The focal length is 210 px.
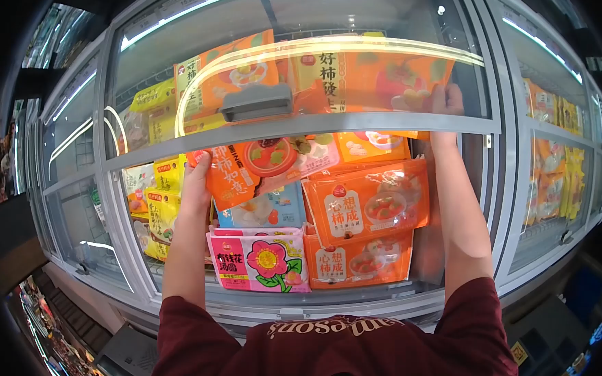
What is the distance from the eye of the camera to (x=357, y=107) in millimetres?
344

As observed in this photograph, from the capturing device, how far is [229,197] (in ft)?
1.299

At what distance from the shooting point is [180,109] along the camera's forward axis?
435 millimetres

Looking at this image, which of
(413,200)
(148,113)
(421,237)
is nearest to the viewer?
(413,200)

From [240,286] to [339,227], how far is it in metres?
0.322

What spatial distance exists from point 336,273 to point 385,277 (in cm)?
13.0

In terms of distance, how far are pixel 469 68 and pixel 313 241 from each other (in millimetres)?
483

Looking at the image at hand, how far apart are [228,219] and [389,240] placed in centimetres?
41.1

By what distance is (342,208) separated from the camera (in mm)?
436

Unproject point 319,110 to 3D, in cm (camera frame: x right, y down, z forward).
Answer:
(3.0, -12.7, 32.9)

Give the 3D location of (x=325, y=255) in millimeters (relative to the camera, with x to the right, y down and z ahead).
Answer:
(58, 162, 487)

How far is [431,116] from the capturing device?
0.704 ft

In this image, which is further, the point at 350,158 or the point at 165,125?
the point at 165,125

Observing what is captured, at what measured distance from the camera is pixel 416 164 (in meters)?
0.394

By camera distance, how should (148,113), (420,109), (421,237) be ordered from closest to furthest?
(420,109)
(421,237)
(148,113)

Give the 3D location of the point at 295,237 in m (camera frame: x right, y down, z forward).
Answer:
(-0.012, 0.116, 0.491)

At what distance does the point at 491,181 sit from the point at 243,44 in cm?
54.4

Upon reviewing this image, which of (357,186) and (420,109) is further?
(357,186)

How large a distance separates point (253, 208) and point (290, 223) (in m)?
0.101

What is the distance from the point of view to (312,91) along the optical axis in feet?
1.037

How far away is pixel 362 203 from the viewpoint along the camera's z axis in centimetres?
42.6

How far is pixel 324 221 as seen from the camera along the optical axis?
45.2 cm
